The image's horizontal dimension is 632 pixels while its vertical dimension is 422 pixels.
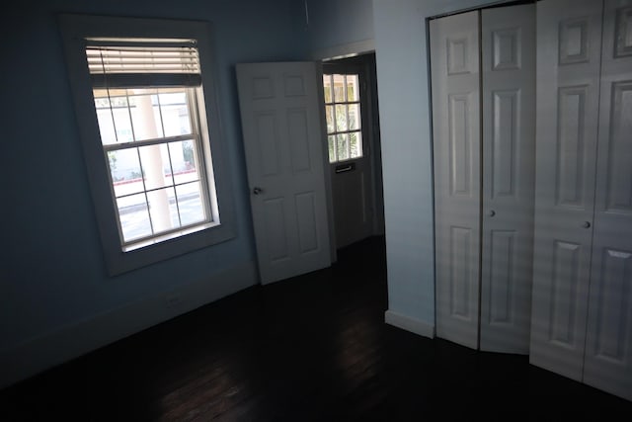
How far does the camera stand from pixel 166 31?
3.50 metres

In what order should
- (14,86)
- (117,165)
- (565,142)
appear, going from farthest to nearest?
(117,165) > (14,86) > (565,142)

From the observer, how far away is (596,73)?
216 cm

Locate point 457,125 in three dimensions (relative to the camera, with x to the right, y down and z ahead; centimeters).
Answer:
(86, -52, 272)

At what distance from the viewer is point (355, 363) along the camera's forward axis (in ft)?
9.43

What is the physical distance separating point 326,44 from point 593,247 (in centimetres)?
287

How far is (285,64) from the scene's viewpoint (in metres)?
4.15

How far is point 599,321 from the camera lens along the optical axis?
2.38 m

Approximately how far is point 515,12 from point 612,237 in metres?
1.28

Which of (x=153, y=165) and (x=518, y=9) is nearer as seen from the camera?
(x=518, y=9)

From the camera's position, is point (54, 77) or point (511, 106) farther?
point (54, 77)

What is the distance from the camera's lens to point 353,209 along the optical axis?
208 inches

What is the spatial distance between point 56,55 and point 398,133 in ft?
7.71

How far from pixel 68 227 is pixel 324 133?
8.03ft

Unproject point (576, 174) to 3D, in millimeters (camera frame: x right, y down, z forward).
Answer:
(1348, -189, 2324)

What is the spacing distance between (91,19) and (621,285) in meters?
3.65

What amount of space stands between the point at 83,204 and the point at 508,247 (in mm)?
2880

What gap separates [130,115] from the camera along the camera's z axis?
345 centimetres

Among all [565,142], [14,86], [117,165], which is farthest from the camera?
[117,165]

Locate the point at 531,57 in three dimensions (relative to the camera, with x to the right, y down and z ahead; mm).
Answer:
(1161, -824, 2414)

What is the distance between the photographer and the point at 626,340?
2303 millimetres

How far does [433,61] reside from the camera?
2730mm
